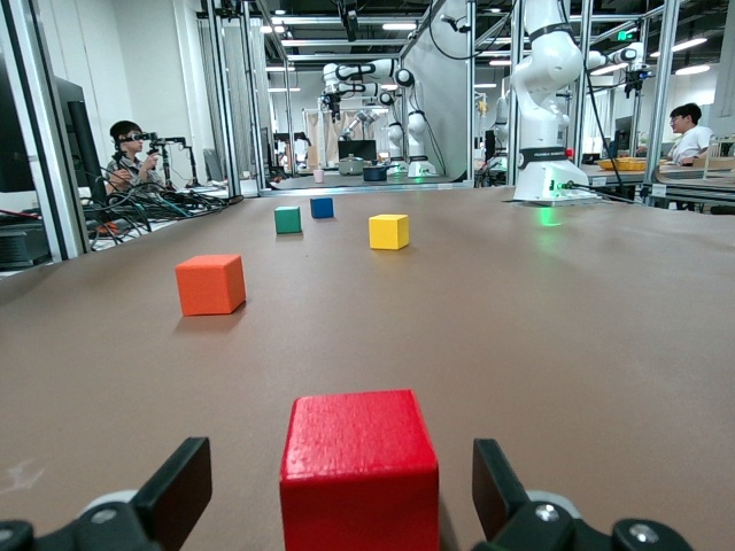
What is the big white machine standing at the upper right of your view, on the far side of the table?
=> A robot arm
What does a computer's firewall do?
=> It monitors network traffic and blocks connections that its rules don't allow.
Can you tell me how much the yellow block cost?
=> No, I can't tell its price from what I see.
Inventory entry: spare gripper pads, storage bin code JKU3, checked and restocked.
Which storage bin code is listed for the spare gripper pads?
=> JKU3
Compared with the blue cube @ (x=322, y=208), is the red block @ (x=360, y=468) farther from the camera?
=> No
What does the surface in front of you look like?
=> It is a wide, flat, brownish tabletop.
